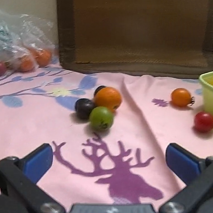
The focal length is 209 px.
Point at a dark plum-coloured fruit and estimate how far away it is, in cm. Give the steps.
Pixel: (84, 107)
Edge pixels: (78, 116), (88, 98)
Apparent span = √((88 − 78)² + (116 − 98)²) = 21 px
Real span ≈ 2.6 cm
Depth = focal length × real span ÷ apparent span = 209 × 2.6 ÷ 21 = 25.9 cm
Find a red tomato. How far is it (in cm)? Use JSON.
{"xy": [204, 122], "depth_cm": 24.7}
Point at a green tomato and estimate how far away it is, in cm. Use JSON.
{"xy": [101, 118], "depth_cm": 23.1}
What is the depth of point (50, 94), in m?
0.306
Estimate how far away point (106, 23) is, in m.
0.426
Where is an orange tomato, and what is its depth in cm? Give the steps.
Pixel: (180, 96)
Edge pixels: (182, 88), (182, 108)
Apparent span = 108 − 88 = 20 px
Real span ≈ 3.1 cm
Depth = focal length × real span ÷ apparent span = 209 × 3.1 ÷ 20 = 32.4 cm
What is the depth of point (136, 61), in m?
0.441
